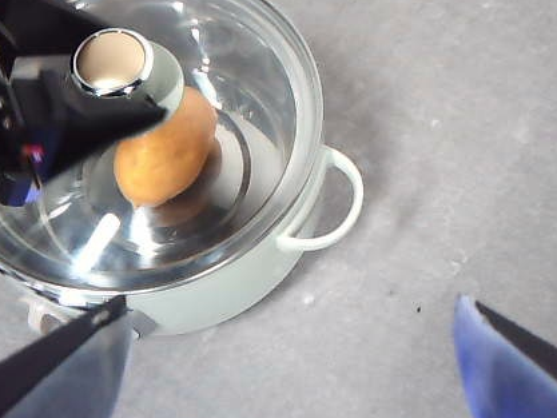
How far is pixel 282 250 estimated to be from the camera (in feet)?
1.240

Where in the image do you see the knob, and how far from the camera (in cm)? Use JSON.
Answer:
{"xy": [112, 62], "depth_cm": 33.1}

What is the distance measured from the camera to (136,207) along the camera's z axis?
461 mm

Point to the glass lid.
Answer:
[241, 54]

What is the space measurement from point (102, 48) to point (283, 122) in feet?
0.456

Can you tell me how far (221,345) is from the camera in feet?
1.529

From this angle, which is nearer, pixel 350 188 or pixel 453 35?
pixel 350 188

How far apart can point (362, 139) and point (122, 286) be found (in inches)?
10.36

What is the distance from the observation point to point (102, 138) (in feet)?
1.089

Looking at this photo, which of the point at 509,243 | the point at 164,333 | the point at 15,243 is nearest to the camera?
the point at 15,243

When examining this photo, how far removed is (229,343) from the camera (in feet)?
1.529

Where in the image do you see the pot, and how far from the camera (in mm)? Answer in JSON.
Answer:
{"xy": [258, 277], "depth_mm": 400}

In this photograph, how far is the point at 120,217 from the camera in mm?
466

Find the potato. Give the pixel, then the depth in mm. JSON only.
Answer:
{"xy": [166, 154], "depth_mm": 408}

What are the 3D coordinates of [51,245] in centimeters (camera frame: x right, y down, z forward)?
(-14.6, 2.3, 39.4)

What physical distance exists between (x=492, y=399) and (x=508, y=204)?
1.367 ft

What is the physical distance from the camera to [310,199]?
1.241ft

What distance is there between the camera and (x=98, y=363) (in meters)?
0.109

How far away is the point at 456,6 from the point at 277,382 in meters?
0.385

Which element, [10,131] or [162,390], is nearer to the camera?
[10,131]

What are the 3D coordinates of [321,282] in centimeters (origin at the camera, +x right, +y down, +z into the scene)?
(3.4, 5.9, 48.1)
